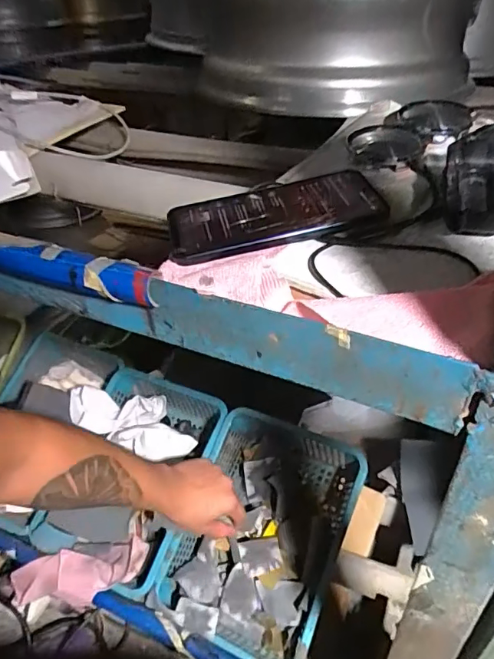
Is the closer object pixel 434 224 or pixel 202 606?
pixel 434 224

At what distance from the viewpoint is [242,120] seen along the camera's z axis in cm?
76.4

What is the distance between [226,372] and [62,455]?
0.708 metres

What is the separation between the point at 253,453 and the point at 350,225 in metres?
0.528

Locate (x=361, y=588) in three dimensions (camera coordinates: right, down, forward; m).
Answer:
(0.166, 0.373, 0.702)

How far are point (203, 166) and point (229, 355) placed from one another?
347mm

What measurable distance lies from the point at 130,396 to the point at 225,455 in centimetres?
20.6

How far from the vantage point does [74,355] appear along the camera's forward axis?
38.18 inches

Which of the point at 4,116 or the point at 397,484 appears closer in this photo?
the point at 4,116

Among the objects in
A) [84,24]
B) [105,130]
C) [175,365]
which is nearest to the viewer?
[105,130]

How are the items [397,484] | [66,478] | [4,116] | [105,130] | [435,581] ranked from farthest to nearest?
[397,484], [105,130], [4,116], [66,478], [435,581]

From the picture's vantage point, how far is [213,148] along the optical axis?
56.8cm

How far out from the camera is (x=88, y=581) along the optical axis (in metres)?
0.675

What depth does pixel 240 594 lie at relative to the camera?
663 mm

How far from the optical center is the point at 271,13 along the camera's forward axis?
2.388 ft

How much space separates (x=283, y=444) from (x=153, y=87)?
717 mm

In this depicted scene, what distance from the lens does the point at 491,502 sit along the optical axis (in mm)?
271

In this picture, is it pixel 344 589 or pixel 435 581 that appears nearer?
pixel 435 581

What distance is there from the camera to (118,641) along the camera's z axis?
759 millimetres

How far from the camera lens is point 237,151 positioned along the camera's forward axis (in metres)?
0.557

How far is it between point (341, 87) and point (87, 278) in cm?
55.3

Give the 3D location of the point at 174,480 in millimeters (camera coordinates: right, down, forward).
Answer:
(-92, 192, 620)

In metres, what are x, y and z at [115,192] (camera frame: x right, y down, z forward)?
(-0.135, -0.140, 0.503)
